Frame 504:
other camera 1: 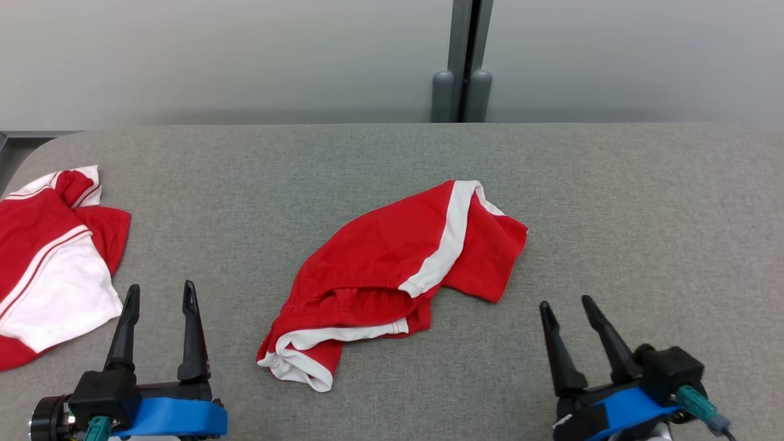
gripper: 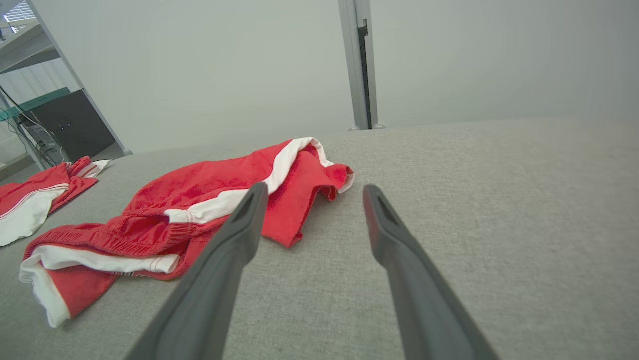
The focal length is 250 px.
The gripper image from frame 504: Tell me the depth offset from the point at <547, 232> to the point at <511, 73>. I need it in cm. 34.9cm
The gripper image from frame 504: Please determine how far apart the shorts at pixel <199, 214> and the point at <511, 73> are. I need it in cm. 67.2cm
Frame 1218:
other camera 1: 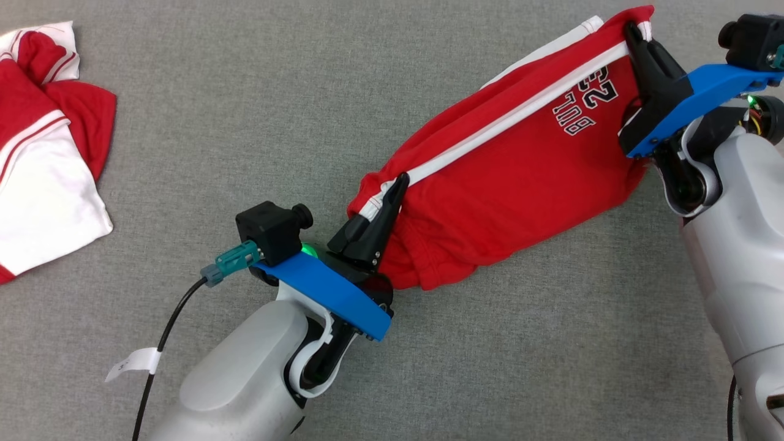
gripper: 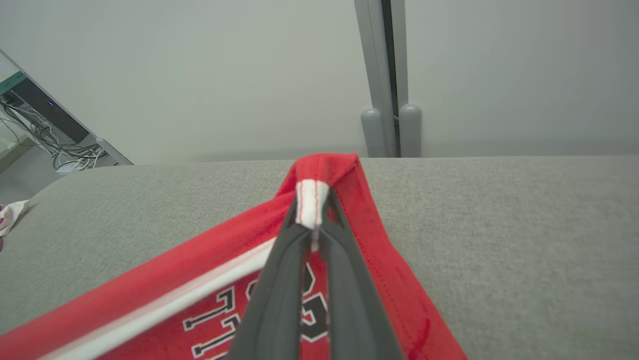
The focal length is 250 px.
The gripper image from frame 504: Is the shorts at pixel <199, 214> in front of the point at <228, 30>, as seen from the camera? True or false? True
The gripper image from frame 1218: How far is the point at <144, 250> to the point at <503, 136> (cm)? 55.9cm
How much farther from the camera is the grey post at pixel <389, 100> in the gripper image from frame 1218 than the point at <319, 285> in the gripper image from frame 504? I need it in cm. 26.8cm
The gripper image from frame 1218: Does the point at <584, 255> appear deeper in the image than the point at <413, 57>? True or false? False
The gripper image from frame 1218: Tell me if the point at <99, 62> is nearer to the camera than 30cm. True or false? False
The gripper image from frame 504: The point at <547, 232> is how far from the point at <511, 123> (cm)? 21.1cm
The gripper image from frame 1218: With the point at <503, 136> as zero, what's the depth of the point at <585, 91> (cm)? -9.7cm
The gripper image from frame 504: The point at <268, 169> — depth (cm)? 28.1cm
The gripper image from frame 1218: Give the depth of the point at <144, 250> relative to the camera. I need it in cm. 23.2cm
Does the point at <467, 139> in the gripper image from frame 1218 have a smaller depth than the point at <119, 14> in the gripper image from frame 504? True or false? True
